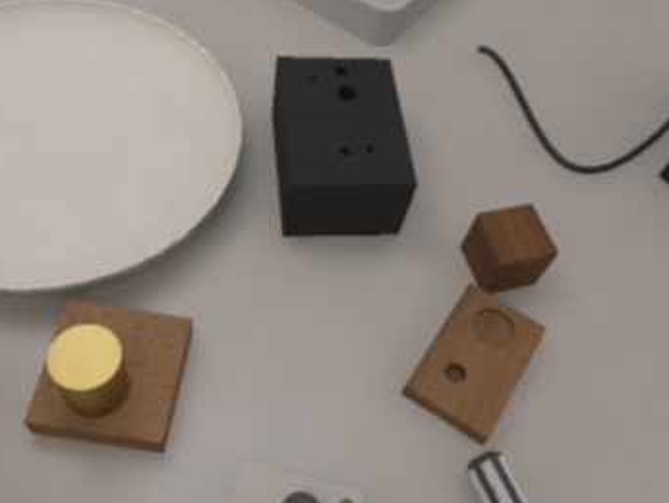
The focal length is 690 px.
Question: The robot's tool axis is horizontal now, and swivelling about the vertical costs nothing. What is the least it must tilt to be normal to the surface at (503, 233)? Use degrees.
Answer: around 90 deg

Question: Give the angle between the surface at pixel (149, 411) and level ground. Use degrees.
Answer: around 0 deg

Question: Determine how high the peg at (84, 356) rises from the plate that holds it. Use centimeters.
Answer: around 3.9 centimeters

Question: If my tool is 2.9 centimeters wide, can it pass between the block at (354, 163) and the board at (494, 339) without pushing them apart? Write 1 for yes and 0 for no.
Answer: 1

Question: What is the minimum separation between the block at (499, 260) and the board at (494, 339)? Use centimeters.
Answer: around 0.4 centimeters

